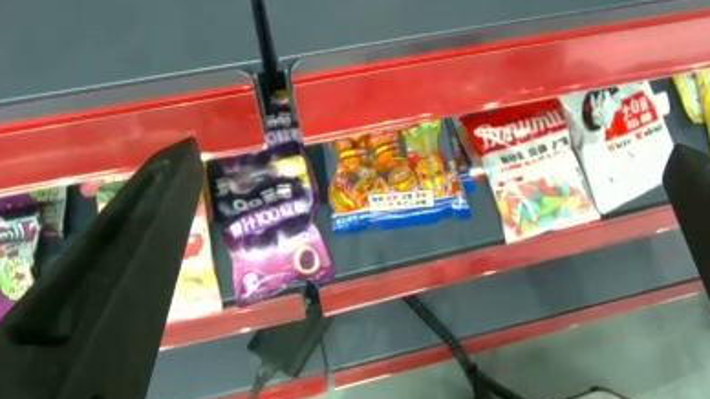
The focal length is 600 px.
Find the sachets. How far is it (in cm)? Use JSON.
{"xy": [542, 189], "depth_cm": 72.7}
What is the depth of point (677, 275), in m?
1.160
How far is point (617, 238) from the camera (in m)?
0.778
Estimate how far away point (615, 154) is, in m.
0.749
